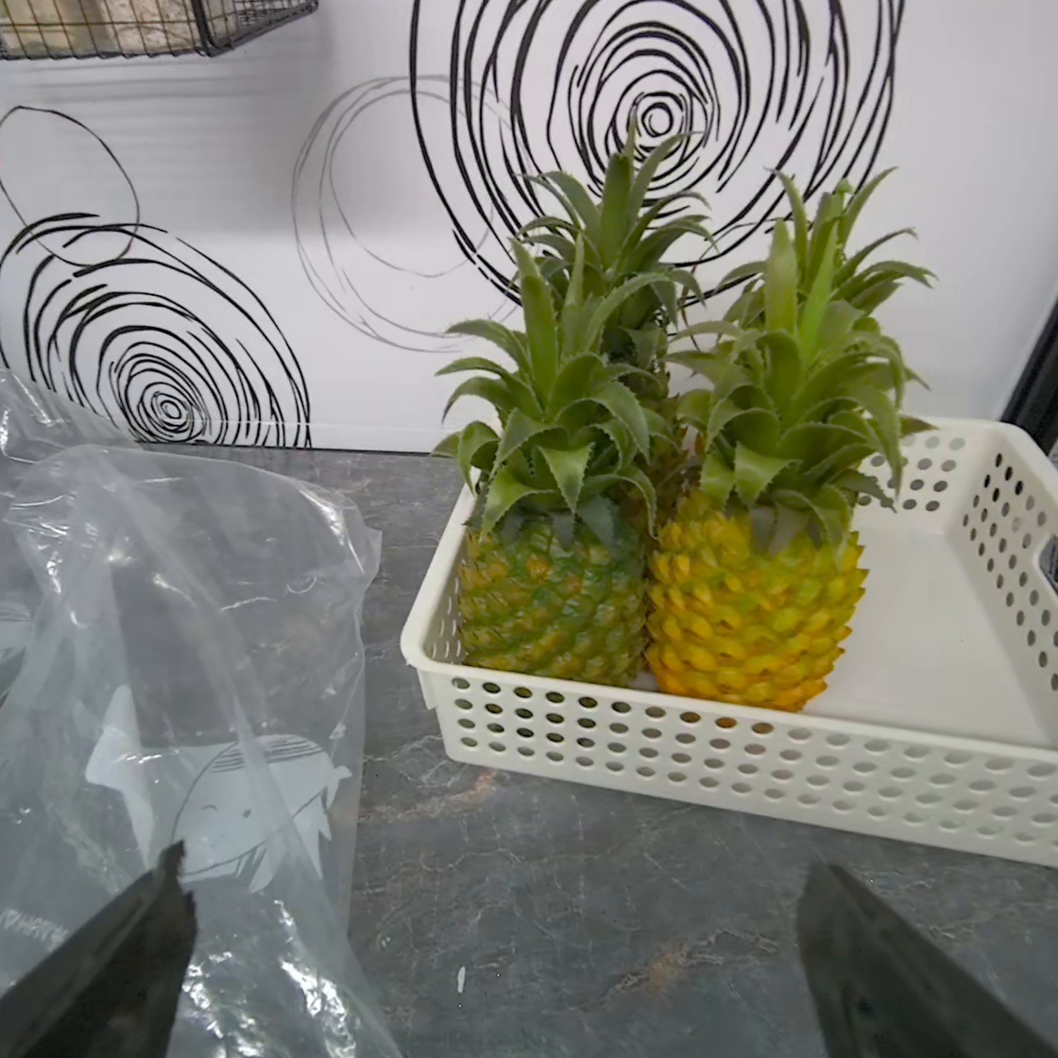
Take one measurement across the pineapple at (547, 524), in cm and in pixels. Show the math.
True size ~ 17.2 cm
Endpoints: (540, 674), (558, 297)
Size in pixels = sqrt((558 - 540)**2 + (674 - 297)**2) = 377 px
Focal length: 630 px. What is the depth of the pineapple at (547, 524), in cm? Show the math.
Depth = focal length * true size / size in pixels = 630 * 17.2 / 377 = 28.7 cm
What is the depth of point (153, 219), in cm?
53.4
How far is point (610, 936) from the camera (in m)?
0.274
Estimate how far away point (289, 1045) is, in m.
0.251
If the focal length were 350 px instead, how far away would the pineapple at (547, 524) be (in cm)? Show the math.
Depth = focal length * true size / size in pixels = 350 * 17.2 / 377 = 16.0 cm
